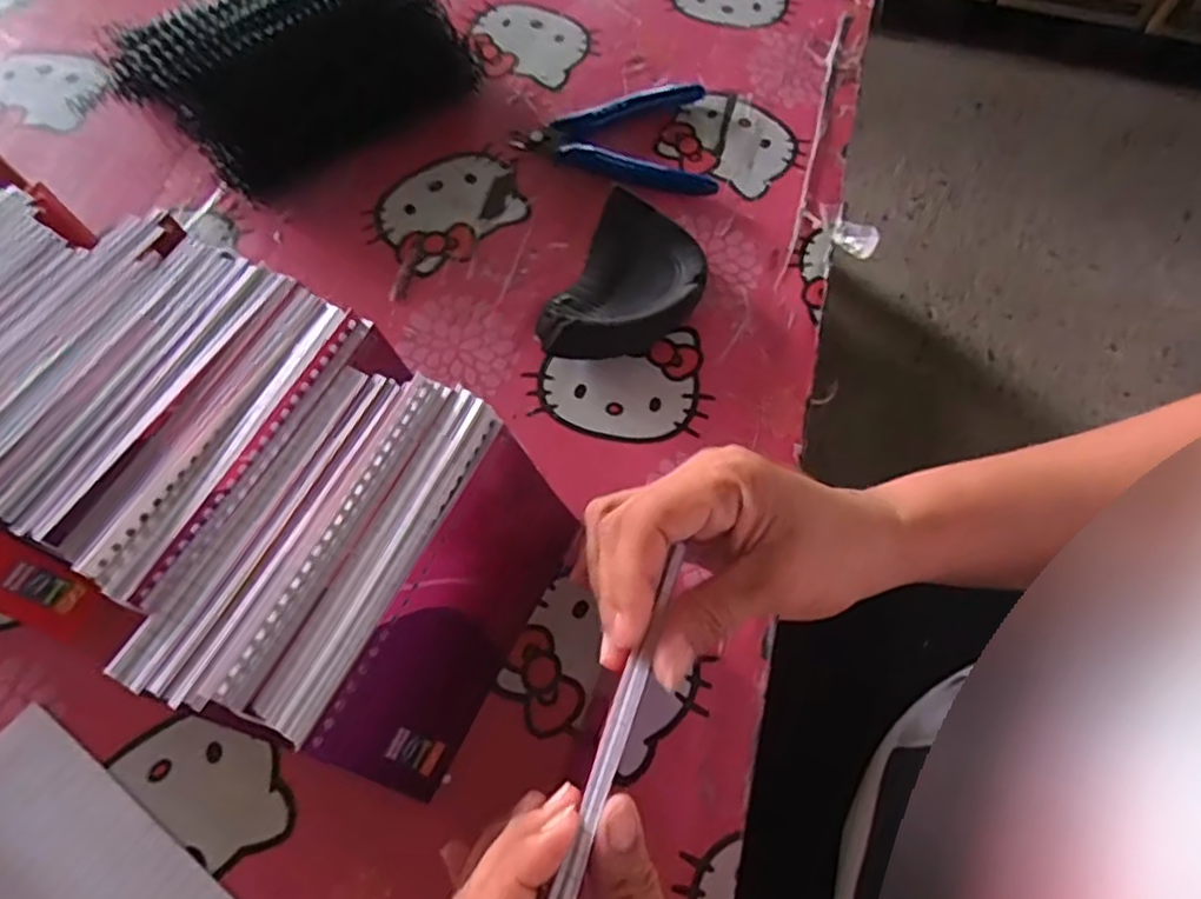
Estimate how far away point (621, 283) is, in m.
0.371
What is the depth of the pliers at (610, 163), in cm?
43.9
